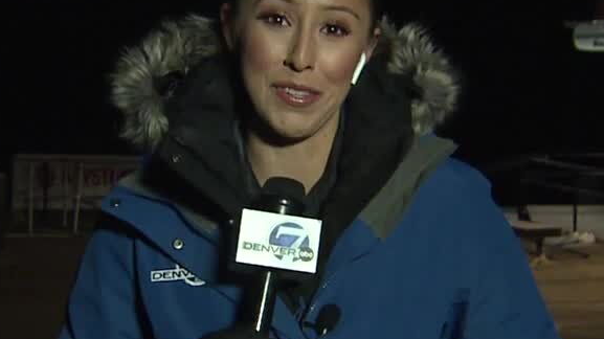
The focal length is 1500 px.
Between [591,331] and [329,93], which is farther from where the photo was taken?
[591,331]

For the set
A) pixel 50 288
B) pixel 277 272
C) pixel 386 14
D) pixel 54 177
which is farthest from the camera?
pixel 54 177

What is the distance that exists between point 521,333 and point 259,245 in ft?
1.58

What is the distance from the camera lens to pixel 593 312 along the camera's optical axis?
11.8m

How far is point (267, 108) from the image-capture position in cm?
253

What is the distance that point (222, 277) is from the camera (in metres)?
2.33

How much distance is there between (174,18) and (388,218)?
0.68 meters

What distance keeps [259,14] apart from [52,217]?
20.3 m

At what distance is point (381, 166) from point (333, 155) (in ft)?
0.71

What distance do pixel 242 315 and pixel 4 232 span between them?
1615 cm

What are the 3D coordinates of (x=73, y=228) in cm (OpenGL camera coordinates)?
(-312, -81, -2044)

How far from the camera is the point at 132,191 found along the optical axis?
2446mm

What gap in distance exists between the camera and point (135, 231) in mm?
2427

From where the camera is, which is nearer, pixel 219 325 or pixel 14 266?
pixel 219 325

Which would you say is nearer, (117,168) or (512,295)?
(512,295)

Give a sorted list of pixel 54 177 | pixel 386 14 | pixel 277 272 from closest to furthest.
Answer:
pixel 277 272
pixel 386 14
pixel 54 177

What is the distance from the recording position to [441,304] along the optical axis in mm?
2390

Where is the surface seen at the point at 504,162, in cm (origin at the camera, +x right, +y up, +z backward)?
(210, 7, -1563)

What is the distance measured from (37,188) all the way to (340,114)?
18.6 m

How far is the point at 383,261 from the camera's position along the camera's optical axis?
2.34 m

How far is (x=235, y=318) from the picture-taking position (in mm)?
2327

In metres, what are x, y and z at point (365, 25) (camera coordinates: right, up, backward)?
(0.11, 0.25, -2.58)

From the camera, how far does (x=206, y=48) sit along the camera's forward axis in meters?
2.78
